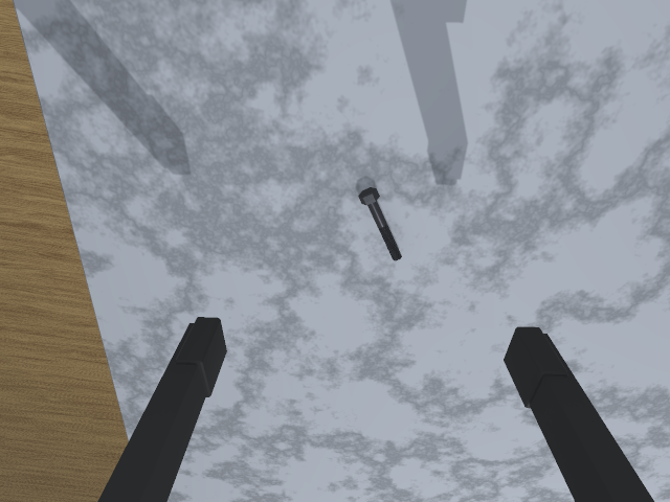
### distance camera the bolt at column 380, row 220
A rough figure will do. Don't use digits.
Seventeen centimetres

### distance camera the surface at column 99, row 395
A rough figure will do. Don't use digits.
One hundred forty-five centimetres

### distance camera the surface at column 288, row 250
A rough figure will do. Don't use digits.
Nineteen centimetres

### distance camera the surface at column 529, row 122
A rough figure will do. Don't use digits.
Fifteen centimetres

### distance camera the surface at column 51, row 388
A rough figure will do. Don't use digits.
One hundred forty-four centimetres

